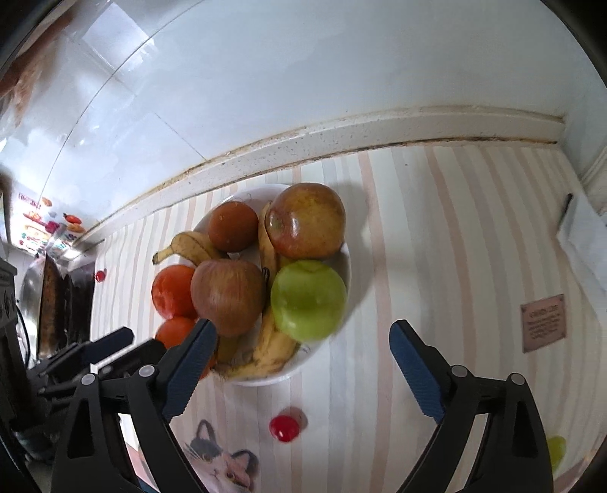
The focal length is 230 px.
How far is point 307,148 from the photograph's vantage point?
0.251m

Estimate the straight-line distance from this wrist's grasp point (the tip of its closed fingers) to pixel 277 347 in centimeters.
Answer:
5.9

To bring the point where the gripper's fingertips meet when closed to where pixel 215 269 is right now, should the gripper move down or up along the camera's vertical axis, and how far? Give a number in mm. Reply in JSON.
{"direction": "up", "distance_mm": 29}

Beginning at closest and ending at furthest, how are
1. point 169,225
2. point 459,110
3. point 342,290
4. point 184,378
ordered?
1. point 184,378
2. point 342,290
3. point 459,110
4. point 169,225

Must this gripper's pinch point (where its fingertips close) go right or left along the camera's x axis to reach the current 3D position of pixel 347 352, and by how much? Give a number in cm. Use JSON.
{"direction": "right", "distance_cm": 4.2}

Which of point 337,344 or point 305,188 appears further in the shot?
point 337,344

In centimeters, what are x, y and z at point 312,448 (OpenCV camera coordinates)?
(1.3, 18.6, 17.5)

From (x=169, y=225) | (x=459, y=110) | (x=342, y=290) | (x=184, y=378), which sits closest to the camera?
(x=184, y=378)

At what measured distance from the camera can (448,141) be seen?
0.211 metres

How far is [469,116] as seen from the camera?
0.176 m

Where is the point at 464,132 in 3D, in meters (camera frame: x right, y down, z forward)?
(0.197, -0.151, 0.196)

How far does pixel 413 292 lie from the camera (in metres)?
0.189

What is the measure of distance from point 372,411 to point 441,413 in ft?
0.472

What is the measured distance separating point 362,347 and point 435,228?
130 mm

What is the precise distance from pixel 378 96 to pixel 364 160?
3.03 inches

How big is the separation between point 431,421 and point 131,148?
0.455 metres

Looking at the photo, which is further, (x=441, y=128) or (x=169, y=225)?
(x=169, y=225)

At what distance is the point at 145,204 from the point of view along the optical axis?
0.339 m

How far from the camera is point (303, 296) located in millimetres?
146

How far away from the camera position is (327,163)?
256 millimetres

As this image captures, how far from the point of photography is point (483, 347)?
0.151 metres

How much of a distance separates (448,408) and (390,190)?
0.212 meters

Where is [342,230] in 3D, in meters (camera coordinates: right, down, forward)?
(0.030, -0.020, 0.162)

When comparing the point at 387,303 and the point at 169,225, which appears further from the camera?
the point at 169,225

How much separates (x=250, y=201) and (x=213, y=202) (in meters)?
0.090

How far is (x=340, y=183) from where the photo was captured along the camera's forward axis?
24.4 centimetres

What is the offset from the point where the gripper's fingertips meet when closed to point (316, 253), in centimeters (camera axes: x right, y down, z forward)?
(1.1, -4.0, 3.2)
